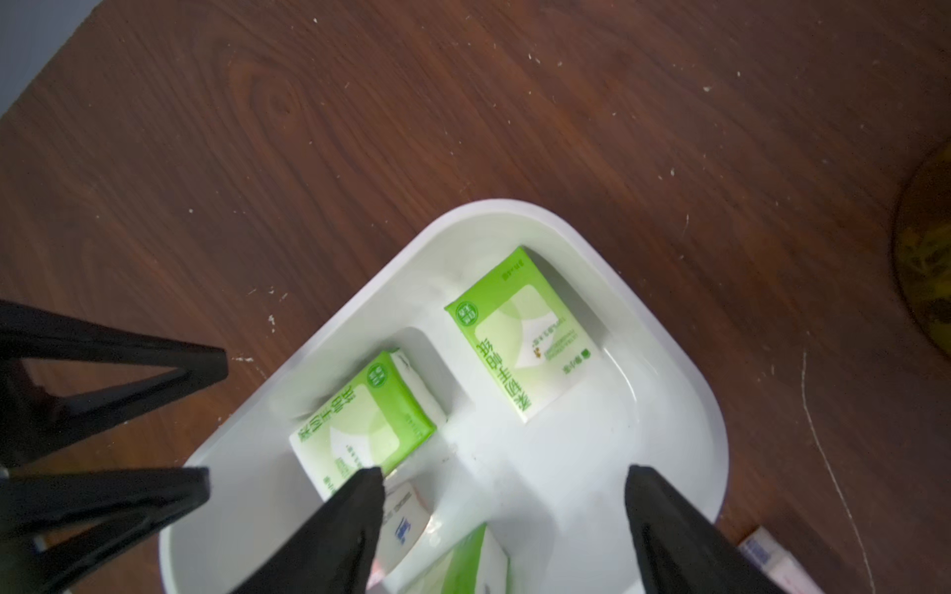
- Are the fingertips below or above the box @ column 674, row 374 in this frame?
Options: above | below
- below
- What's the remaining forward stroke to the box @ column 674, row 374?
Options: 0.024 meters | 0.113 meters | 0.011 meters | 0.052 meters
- 0.052 meters
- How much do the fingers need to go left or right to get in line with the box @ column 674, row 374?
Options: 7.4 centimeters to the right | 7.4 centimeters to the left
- 7.4 centimeters to the right
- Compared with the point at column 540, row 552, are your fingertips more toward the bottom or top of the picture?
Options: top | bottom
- top
